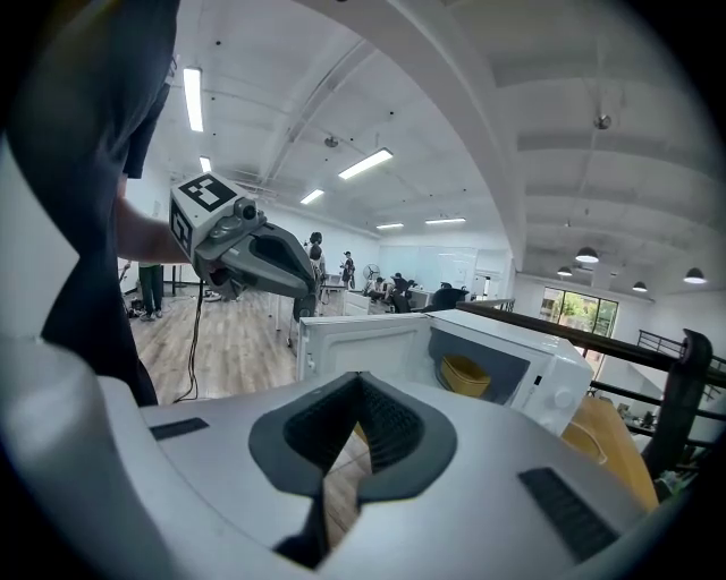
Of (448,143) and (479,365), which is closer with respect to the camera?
(479,365)

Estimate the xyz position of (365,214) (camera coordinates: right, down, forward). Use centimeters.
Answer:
(7.8, -270.7, 595.1)

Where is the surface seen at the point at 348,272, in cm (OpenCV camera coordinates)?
(-47.9, -53.3, 548.6)

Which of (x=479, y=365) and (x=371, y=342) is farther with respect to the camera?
(x=479, y=365)

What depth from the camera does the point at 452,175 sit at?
10.796ft

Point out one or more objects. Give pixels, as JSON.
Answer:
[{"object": "container", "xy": [465, 375]}]

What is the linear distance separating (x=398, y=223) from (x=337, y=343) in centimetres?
603.4

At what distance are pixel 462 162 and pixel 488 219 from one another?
2320mm

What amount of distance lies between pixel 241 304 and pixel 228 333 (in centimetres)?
177.5

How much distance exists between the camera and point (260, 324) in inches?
110.58

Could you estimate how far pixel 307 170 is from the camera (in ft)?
12.481

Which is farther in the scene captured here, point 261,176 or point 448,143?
point 261,176

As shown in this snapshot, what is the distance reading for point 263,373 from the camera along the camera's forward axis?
1.589 metres

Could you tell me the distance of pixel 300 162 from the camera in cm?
347.1

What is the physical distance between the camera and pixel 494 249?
424.6cm

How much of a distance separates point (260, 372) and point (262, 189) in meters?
4.862

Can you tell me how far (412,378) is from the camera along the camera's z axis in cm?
51.7

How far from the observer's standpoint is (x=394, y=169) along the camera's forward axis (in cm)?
353.7
